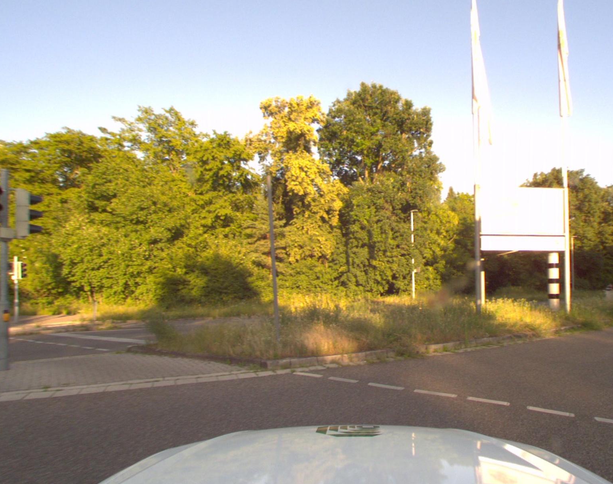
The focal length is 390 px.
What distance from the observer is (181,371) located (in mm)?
6524

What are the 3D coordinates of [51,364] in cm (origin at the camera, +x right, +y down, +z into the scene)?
(-473, 229, 758)

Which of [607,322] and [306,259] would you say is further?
[306,259]

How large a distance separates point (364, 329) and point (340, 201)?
31.0 meters

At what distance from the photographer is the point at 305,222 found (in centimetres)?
3536

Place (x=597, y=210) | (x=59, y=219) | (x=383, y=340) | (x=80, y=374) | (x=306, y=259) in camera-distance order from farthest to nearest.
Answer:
(x=597, y=210)
(x=306, y=259)
(x=59, y=219)
(x=383, y=340)
(x=80, y=374)

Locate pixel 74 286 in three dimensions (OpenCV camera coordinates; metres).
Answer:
(-15.68, 3.08, 27.99)

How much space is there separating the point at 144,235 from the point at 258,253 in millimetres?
9532

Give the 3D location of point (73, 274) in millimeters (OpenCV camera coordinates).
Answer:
(-15375, 2238, 27482)

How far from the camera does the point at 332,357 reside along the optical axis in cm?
705

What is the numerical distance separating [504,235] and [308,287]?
21.7 metres

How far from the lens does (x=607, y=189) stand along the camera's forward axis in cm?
6585

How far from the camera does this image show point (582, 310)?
12.2 metres

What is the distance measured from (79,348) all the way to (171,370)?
183 inches

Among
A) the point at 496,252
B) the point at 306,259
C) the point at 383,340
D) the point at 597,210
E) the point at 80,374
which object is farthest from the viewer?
the point at 597,210

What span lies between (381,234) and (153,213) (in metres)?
18.6

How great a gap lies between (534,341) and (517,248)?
4377mm

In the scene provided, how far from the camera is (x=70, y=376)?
6.41 m

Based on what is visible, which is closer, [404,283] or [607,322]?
[607,322]

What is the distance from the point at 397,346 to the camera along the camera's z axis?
7.56 meters

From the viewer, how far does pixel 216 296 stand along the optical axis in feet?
95.1

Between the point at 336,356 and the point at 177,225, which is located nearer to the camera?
the point at 336,356

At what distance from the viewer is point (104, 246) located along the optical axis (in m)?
26.7
